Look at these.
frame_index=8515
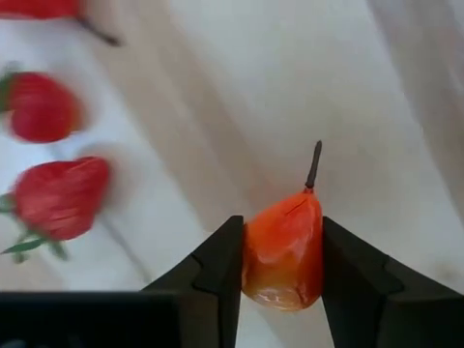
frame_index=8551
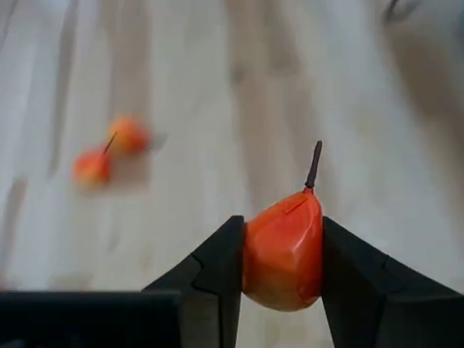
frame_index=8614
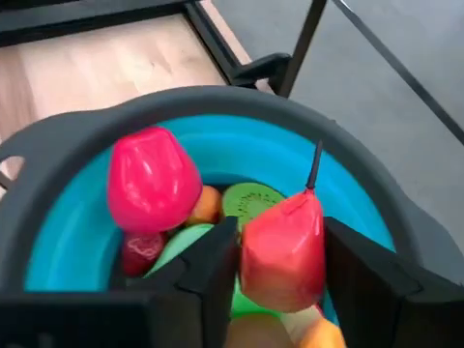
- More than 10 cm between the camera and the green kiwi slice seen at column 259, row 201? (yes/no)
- Yes
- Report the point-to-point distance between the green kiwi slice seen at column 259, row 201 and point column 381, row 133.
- About 147.6 cm, straight-line.
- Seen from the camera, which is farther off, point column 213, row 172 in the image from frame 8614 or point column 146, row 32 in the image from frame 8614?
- Point column 146, row 32 in the image from frame 8614 sits farther back.
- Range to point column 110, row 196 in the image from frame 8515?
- About 13.9 cm.
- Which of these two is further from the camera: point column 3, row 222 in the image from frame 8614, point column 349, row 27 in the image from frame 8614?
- That's point column 349, row 27 in the image from frame 8614.
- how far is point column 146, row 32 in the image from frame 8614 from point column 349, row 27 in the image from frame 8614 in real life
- About 180.8 cm.
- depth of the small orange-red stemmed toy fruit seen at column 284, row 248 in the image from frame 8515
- About 8.9 cm.
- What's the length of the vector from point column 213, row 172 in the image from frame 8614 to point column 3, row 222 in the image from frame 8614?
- About 11.7 cm apart.
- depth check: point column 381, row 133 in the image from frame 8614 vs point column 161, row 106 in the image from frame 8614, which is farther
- It's point column 381, row 133 in the image from frame 8614.
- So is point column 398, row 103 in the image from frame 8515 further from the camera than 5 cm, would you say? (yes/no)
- Yes
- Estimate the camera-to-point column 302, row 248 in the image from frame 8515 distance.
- 8.9 cm from the camera.
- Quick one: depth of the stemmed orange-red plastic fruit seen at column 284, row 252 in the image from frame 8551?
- 8.9 cm or so.
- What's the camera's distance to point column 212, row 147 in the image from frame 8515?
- I'd estimate 11.9 cm.
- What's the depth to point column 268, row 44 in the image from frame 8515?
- Point column 268, row 44 in the image from frame 8515 sits about 10.1 cm away.
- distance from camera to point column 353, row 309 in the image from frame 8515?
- 7.0 cm or so.
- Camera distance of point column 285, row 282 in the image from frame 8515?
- About 8.9 cm.
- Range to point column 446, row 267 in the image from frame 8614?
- 15.0 cm or so.
